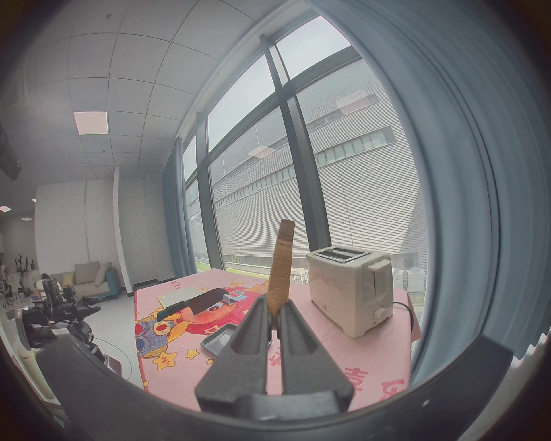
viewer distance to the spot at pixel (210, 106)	6 ft
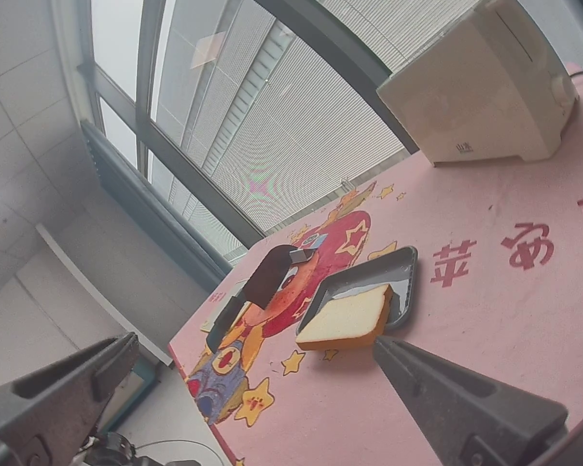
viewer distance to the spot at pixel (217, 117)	4 ft
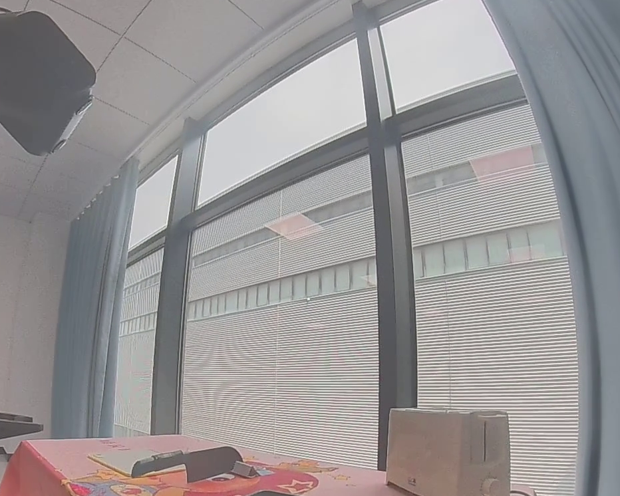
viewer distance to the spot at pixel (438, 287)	3 ft
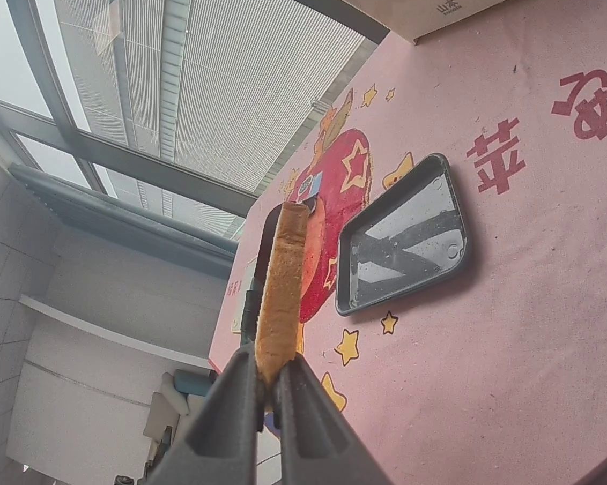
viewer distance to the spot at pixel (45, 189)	6 ft
